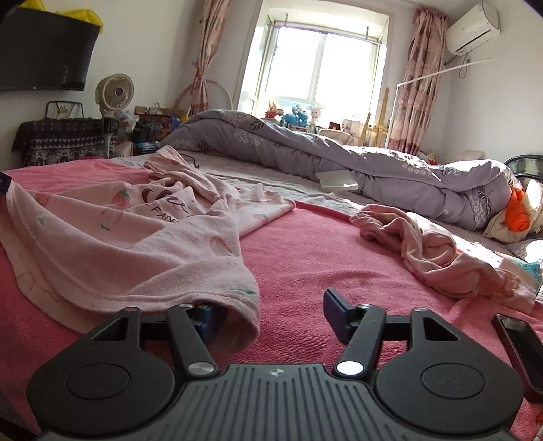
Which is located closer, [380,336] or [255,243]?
[380,336]

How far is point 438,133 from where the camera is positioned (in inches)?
82.11

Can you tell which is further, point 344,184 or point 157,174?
point 344,184

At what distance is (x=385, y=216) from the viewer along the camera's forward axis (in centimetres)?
49.4

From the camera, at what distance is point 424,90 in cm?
180.2

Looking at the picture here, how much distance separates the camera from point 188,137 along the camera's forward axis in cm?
110.6

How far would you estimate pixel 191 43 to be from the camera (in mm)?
2175

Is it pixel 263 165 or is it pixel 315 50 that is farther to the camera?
pixel 315 50

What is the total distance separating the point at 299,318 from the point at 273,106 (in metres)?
3.196

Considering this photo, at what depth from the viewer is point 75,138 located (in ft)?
3.712

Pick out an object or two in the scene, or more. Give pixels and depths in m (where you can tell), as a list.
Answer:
- grey quilt [339, 159]: 1.014 m
- dark phone [522, 350]

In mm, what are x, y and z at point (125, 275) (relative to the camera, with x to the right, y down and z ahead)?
(-92, 25, 133)

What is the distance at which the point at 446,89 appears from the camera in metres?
1.926

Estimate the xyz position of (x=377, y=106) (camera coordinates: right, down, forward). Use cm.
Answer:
(100.7, -127.4, 217.1)

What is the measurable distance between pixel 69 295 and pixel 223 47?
9.749 ft

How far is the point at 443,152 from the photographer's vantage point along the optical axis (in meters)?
2.052

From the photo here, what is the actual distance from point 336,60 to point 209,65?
158.7 cm

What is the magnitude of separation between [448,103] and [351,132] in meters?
1.184
